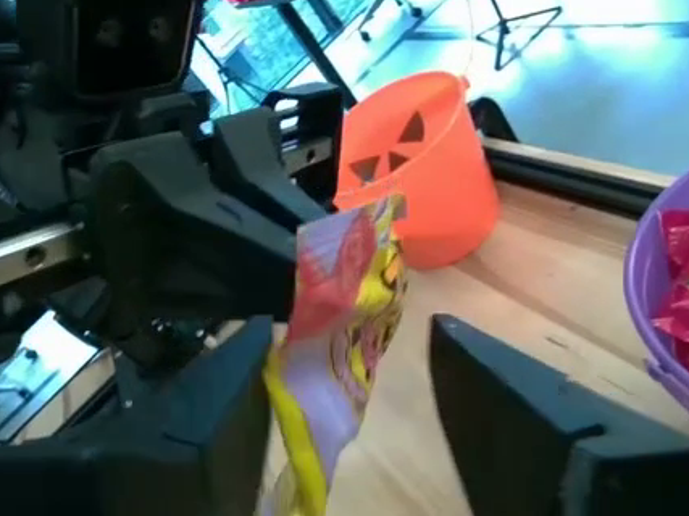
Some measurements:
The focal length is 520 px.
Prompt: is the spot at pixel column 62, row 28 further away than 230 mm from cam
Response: No

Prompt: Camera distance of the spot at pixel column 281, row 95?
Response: 208 mm

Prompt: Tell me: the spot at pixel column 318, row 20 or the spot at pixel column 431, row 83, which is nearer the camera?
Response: The spot at pixel column 431, row 83

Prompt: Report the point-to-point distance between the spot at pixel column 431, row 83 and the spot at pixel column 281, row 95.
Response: 280 mm

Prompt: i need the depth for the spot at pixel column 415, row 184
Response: 393 mm

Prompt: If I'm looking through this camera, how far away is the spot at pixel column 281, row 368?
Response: 96 mm

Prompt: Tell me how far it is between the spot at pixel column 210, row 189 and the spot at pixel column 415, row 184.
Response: 264 mm

